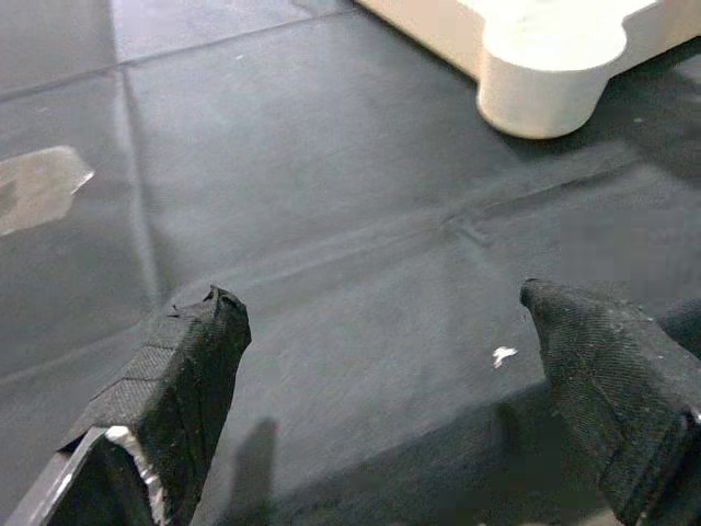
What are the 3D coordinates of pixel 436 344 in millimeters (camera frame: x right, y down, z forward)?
(25, 25, 144)

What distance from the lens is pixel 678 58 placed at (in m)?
0.25

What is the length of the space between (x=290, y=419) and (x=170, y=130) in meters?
0.16

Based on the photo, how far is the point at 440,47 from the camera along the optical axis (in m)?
0.25

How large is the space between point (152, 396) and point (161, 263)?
0.12m

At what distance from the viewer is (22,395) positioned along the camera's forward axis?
0.14 m

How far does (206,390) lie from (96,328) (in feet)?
0.33

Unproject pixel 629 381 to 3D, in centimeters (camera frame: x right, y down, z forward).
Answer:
(4.2, 1.8, 6.9)

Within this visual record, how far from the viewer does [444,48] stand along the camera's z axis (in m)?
0.25

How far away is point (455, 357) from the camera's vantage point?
0.14 meters

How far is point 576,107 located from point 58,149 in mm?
244

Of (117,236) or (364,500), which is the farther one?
(117,236)

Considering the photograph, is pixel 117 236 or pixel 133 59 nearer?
pixel 117 236

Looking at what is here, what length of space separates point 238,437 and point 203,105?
17.5 centimetres

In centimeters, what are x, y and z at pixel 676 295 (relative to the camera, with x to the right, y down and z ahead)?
(10.8, 1.0, 15.2)

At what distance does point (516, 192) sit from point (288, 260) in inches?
3.81

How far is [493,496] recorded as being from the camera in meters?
0.13

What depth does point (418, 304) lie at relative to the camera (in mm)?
154

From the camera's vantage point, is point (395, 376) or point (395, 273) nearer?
point (395, 376)

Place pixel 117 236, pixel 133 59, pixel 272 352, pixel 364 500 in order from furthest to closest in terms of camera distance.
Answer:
pixel 133 59 → pixel 117 236 → pixel 272 352 → pixel 364 500

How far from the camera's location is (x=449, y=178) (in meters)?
0.19

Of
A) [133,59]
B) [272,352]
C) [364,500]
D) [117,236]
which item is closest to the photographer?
[364,500]

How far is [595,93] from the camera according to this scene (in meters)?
0.19
